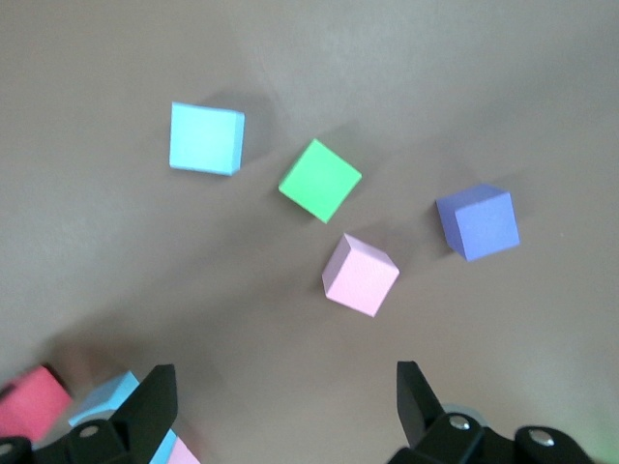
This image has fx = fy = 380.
what is distance of the pink cube near (360,275) to the camera
Write numbers in words. -> Forty centimetres.
Which side would I find the green block near (321,179) on relative to my fingers, left or right? -> Right.
Project the fingertip-to-small matte light blue cube near (478,217) vector onto the approach axis: how long is it? Write numbers in words. -> Twenty-three centimetres.
